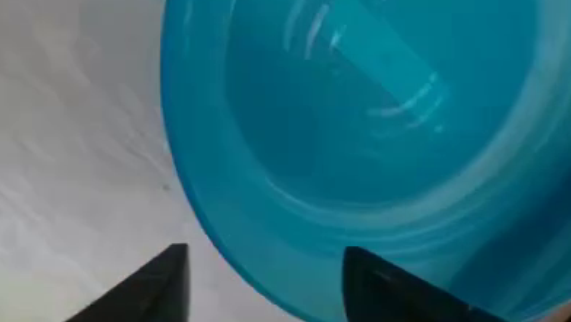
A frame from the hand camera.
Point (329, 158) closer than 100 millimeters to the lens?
No.

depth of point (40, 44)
114 millimeters.

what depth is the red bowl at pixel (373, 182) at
I don't see any red bowl in this image.

